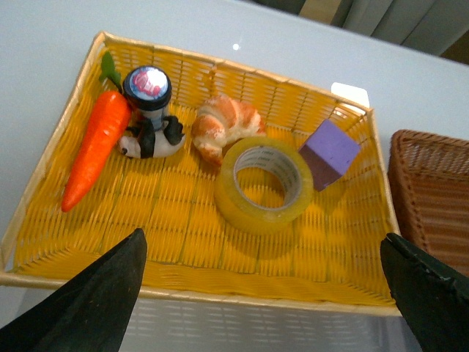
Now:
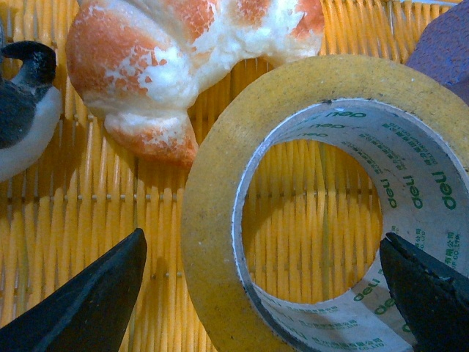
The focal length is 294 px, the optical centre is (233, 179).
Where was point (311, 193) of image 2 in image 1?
[259, 185]
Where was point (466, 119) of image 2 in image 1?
[299, 158]
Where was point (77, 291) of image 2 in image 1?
on the gripper
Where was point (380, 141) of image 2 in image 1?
[280, 165]
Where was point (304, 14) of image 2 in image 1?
[260, 127]
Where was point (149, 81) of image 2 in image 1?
[216, 135]
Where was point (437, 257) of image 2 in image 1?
[292, 196]
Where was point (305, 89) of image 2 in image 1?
[256, 143]
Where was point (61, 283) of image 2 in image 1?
[169, 195]
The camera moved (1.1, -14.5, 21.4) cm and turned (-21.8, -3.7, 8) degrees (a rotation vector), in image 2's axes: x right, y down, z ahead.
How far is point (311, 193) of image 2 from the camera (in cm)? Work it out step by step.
Match in image 1: (259, 185)
Lens distortion: small
Corrected for the turn = (259, 185) rotated by (21.8, 3.7, -8) degrees = (273, 63)
Parallax in y = 63 - 193 = -130 px
Pixels from centre = 63 - 179 = -116 px
Depth = (focal length * move down - pixels from centre * move ahead) / parallax = (294 * (-14.5) - (-116) * 21.4) / (-130) = (-4263 - (-2482.4)) / (-130) = -1780.6 / (-130) = 13.7 cm
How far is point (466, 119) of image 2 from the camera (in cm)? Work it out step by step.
Match in image 1: (299, 158)
Lens distortion: small
Corrected for the turn = (299, 158) rotated by (21.8, 3.7, -8) degrees = (316, 23)
Parallax in x = 316 - 466 = -150 px
Pixels from centre = 316 - 233 = 83 px
Depth = (focal length * move right - pixels from centre * move ahead) / parallax = (294 * 1.1 - 83 * 21.4) / (-150) = (323.4 - 1776.2) / (-150) = -1452.8 / (-150) = 9.7 cm
